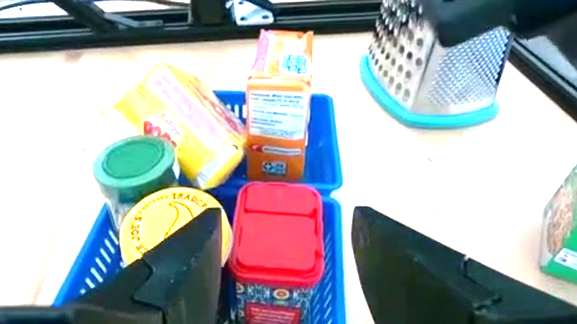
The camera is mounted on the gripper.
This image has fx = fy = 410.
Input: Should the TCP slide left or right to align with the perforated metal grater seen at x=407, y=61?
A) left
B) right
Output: B
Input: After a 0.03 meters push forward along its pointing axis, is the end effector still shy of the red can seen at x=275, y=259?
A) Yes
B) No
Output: A
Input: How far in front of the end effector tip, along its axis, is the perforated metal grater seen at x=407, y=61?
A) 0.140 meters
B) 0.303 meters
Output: B
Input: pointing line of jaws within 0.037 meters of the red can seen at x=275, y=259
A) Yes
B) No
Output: B
